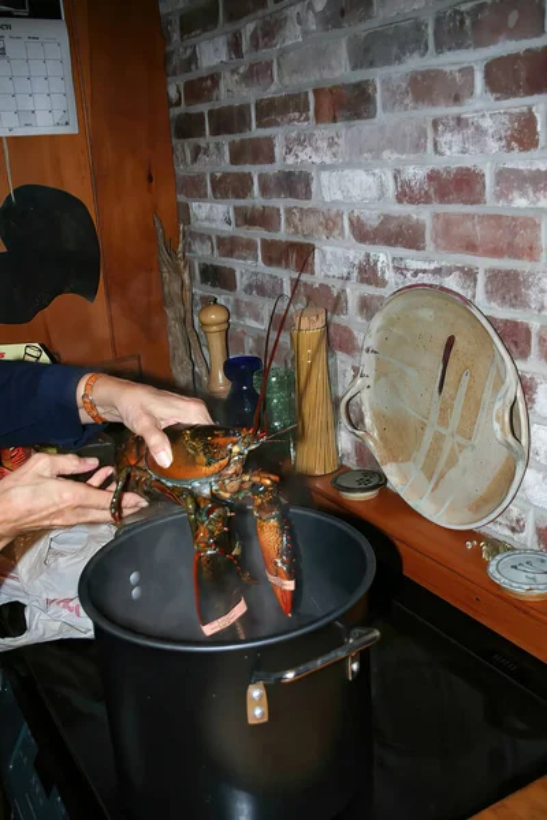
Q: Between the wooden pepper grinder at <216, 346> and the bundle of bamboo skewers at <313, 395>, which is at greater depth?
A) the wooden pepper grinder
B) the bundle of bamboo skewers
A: A)
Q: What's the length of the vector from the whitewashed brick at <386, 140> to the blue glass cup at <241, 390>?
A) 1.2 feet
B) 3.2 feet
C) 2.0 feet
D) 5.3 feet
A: C)
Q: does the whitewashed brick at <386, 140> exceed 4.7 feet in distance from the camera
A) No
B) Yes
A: B)
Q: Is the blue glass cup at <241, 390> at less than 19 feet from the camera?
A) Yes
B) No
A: A)
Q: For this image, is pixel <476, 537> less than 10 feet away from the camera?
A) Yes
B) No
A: A)
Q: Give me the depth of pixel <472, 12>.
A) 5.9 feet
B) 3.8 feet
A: A)
